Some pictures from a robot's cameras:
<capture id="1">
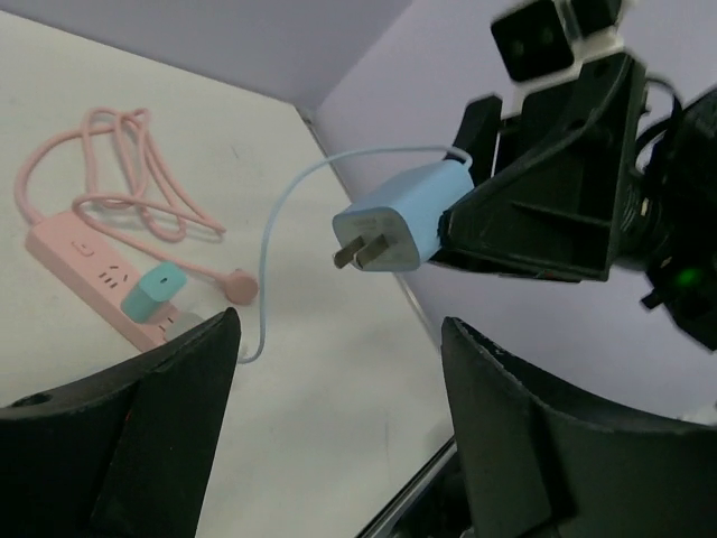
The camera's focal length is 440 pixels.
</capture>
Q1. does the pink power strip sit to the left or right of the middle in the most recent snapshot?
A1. left

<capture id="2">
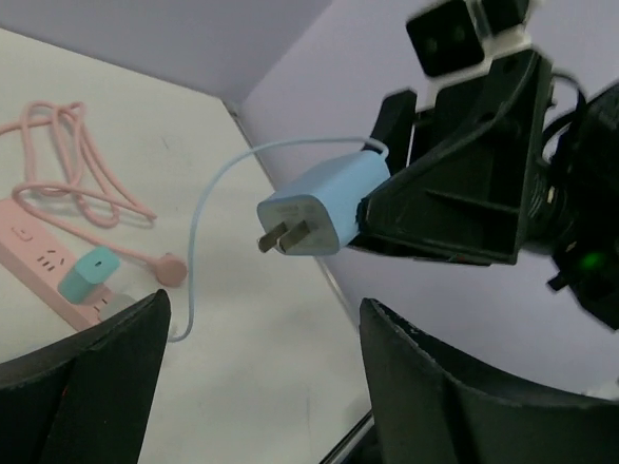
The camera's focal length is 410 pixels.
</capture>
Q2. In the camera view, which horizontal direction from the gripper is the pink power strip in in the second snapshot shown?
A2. left

